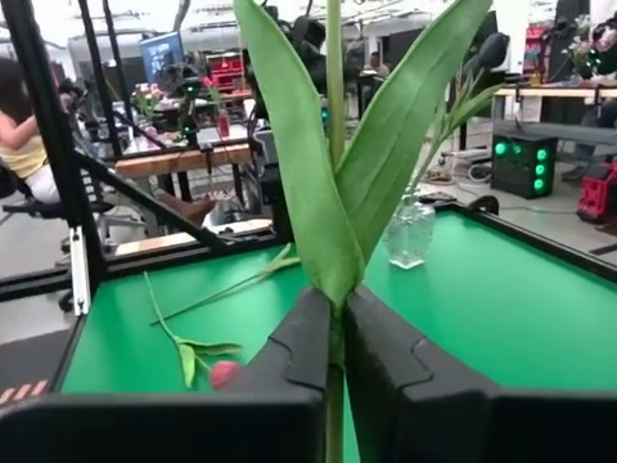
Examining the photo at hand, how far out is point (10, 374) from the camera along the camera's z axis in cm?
212.4

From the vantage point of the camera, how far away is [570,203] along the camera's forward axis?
344.3 cm

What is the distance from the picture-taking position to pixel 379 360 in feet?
0.24

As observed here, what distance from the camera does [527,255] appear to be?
0.69m

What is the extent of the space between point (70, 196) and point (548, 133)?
3895 millimetres

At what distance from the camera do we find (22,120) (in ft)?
7.21

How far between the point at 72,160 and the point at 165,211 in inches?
6.76

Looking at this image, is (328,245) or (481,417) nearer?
(481,417)

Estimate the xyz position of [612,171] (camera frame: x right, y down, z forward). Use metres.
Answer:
(2.141, -0.421, 2.979)

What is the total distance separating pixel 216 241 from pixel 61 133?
0.32 meters

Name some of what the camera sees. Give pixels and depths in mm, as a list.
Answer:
- tulip stem (334, 232): 104 mm

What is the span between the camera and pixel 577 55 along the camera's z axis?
3.51 metres

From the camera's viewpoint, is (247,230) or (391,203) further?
(247,230)

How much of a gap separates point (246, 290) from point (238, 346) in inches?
6.15

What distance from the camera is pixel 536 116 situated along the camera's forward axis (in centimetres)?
391.9

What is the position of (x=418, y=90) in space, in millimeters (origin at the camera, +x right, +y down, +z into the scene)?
(28, -37, 109)

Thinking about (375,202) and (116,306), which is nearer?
(375,202)

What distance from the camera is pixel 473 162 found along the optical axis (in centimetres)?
446.7
